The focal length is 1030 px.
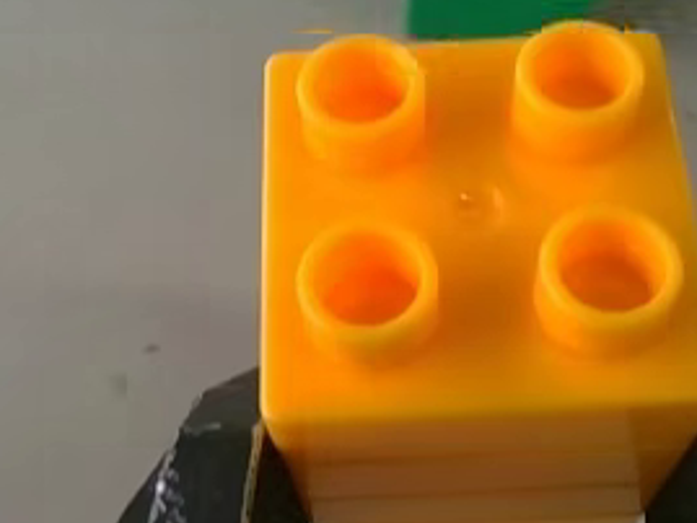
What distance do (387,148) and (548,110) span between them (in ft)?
0.042

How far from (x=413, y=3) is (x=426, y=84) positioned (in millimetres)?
93

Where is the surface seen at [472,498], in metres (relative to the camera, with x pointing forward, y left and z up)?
(0.084, -0.010, -0.020)

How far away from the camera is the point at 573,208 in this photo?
0.080m

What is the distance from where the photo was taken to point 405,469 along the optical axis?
8.0 centimetres

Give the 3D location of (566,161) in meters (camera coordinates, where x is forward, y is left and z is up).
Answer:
(0.082, -0.017, 0.008)

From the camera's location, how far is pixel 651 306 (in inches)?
2.87

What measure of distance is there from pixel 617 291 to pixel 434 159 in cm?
1.8

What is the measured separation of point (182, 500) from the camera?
7.1cm

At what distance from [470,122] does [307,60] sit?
1.6 cm

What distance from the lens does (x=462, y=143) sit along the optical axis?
3.31 inches

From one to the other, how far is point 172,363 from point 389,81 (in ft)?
0.245

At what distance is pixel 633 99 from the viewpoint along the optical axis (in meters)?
0.080

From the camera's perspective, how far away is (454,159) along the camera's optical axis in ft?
0.274

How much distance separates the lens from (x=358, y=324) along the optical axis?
2.92 inches

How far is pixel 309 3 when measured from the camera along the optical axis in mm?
186

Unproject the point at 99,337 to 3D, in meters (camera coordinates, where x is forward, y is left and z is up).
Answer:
(0.151, 0.036, -0.011)
